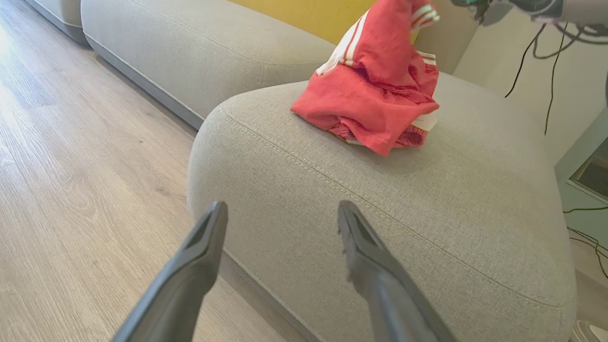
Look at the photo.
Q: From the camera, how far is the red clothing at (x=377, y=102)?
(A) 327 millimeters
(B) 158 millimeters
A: A
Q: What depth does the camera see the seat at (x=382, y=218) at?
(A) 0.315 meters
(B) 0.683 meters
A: A
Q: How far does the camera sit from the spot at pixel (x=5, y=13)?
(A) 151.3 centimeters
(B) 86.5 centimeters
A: A
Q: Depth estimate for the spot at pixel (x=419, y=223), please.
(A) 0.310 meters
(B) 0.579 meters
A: A
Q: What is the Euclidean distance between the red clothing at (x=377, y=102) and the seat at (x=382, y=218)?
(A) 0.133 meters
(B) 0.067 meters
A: A
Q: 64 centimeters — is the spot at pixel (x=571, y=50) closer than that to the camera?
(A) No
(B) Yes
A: A
